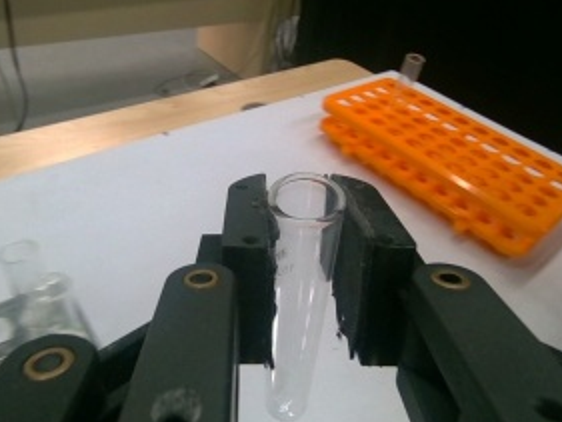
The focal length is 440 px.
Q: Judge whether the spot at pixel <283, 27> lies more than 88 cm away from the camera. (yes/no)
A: Yes.
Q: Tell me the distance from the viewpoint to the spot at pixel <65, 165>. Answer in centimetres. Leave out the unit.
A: 39.0
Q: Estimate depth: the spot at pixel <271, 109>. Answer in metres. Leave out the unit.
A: 0.529
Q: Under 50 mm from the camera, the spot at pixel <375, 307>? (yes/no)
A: No.
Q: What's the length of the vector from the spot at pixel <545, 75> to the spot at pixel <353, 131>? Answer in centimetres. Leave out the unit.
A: 75.8
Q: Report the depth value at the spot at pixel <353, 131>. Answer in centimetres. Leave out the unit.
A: 47.2
